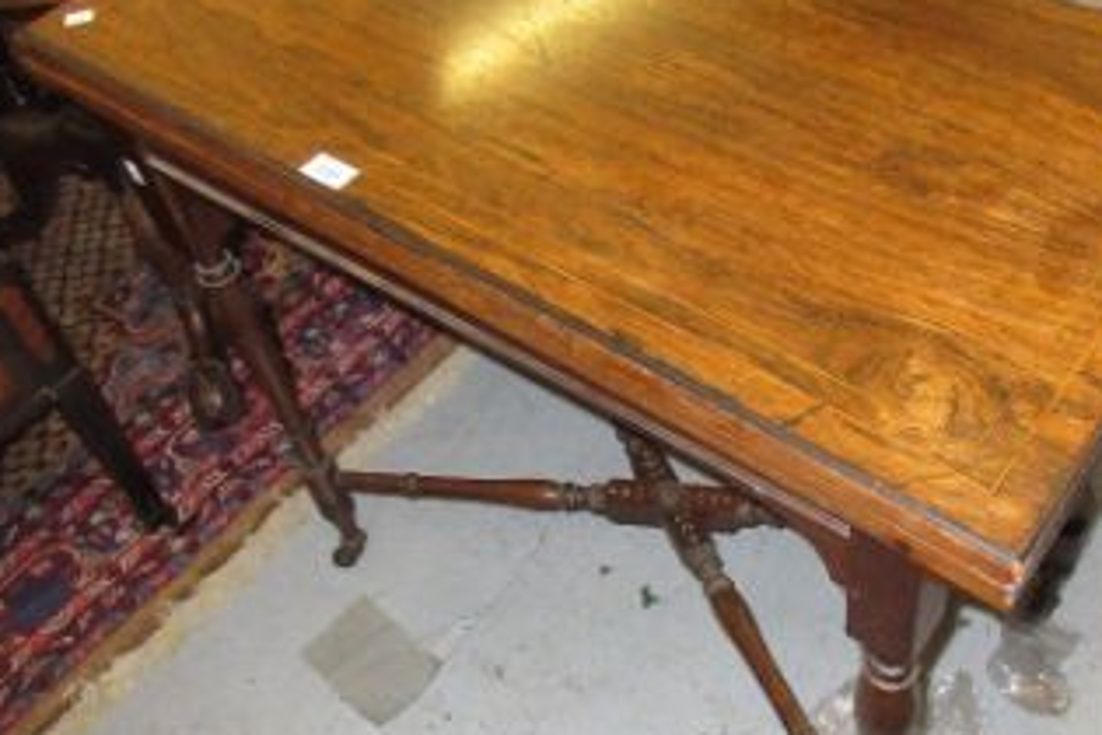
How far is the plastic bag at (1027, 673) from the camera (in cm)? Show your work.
Edges: (1036, 621), (1036, 714)
Actual span ~ 12.1 cm
Apparent span = 714 - 621 = 93 px
Focal length ~ 1100 px
Depth = focal length * actual span / apparent span = 1100 * 12.1 / 93 = 143.1 cm
